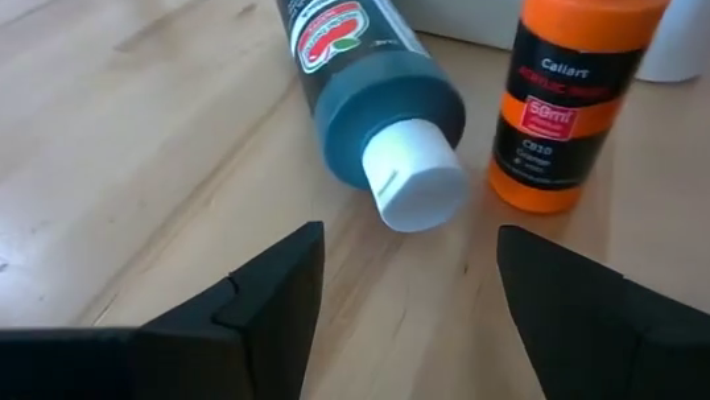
<question>To point the jaws dead-on at the teal paint bottle at (386, 103), how much should they move horizontally and vertically in the gripper's frame in cm?</question>
<answer>0.7 to the left; 3.0 up</answer>
<question>Tool tip moves 5 centimetres along its heading. Still short of the teal paint bottle at (386, 103) afterwards? (yes/no)</question>
<answer>no</answer>
<question>How far does the arm still need to advance before the fingertips are even with the white cap at (412, 166) in cm?</question>
<answer>0.9</answer>
<question>Is the white cap at (412, 166) higher or lower than the gripper's aim point in the wrist camera, and by what distance in cm?</question>
<answer>1.7 up</answer>
